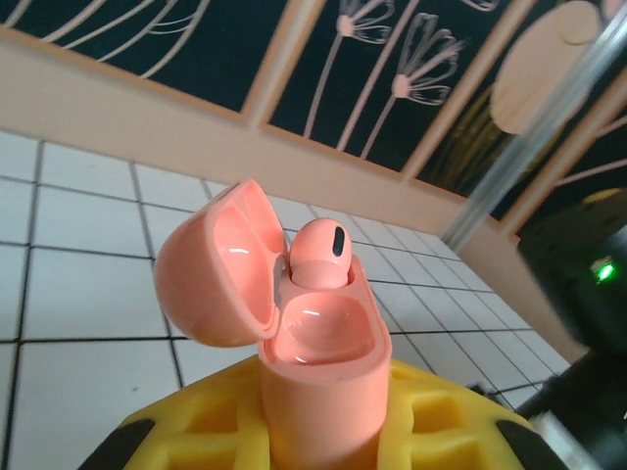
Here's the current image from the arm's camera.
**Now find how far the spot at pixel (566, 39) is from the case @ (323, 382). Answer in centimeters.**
I'd say 91.6 cm.

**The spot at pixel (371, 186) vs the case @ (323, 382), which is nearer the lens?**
The case @ (323, 382) is closer to the camera.

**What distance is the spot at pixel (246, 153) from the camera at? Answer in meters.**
Roughly 0.583 m from the viewpoint.

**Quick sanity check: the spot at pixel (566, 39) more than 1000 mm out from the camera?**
no

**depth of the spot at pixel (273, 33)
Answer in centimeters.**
49.5 cm or so.

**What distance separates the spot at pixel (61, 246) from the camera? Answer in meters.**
About 0.335 m from the camera.

